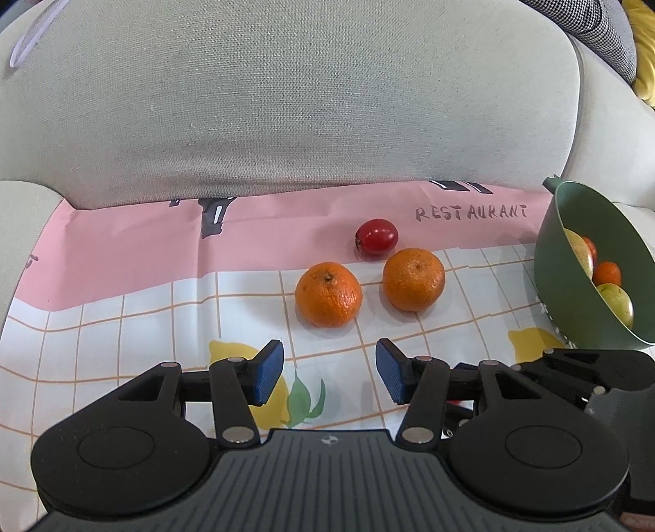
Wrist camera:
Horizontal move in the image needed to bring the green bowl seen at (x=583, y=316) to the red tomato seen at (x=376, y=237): left.
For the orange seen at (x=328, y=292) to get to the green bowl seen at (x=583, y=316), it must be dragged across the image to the right.
